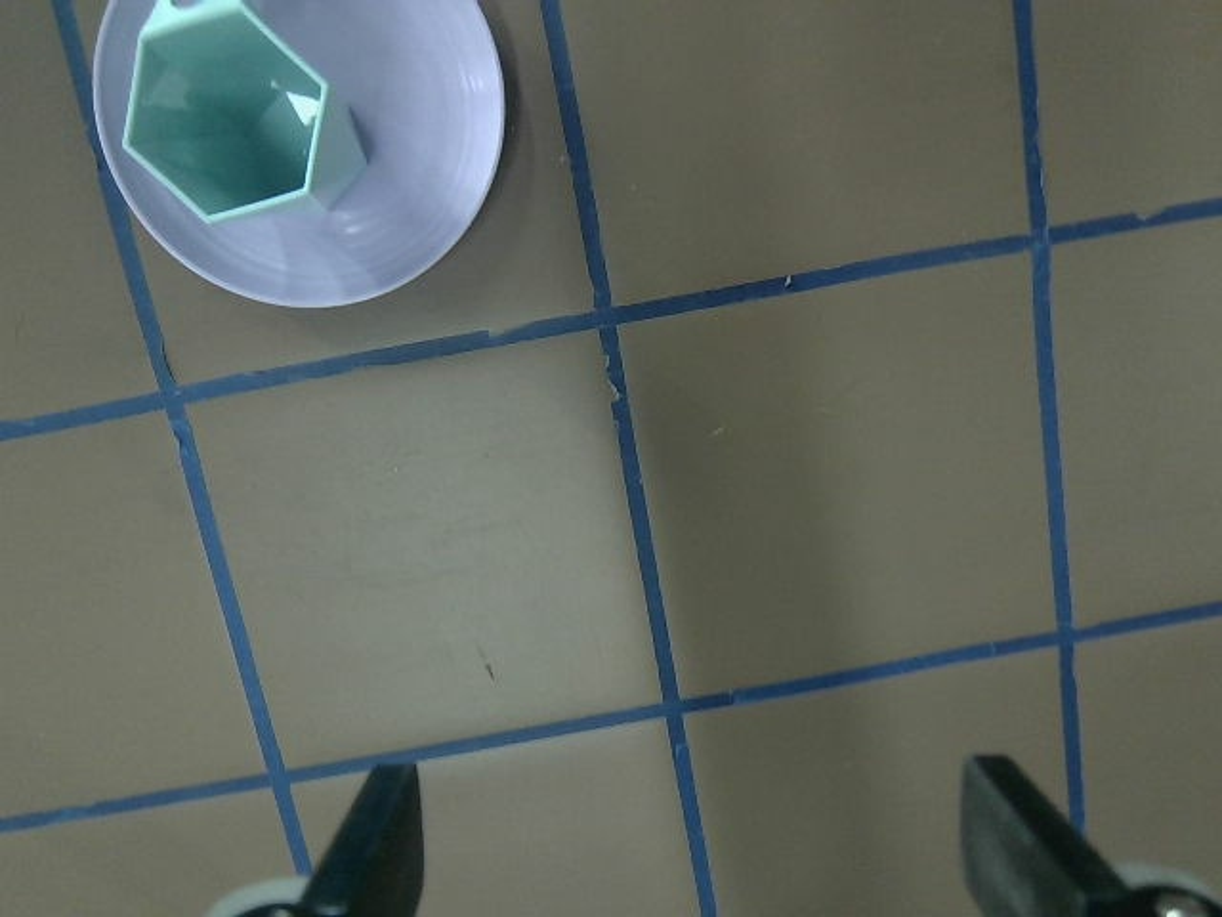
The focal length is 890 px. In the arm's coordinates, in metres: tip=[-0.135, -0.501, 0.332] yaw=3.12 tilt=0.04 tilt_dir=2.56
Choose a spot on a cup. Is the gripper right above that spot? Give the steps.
Cup: at (235, 123)
Where the gripper would land: (620, 481)
Error right in the picture ≈ -0.188 m
Error up in the picture ≈ 0.190 m
Picture right, in the arm's axes = (cos(yaw), sin(yaw)) = (cos(3.12), sin(3.12)) = (-1.000, 0.022)
Picture up, in the arm's axes = (-sin(yaw), cos(yaw)) = (-0.022, -1.000)
Move = error right * picture right + error up * picture up = -0.188 * (-1.000, 0.022) + 0.190 * (-0.022, -1.000) = (0.184, -0.194) m
New position = tip + move = (-0.135, -0.501) + (0.184, -0.194) = (0.049, -0.695) m
Length of the move = sqrt(0.184^2 + (-0.194)^2) = 0.267 m
Lined up (within 0.02 m)? 0.267 >= 0.02, so no
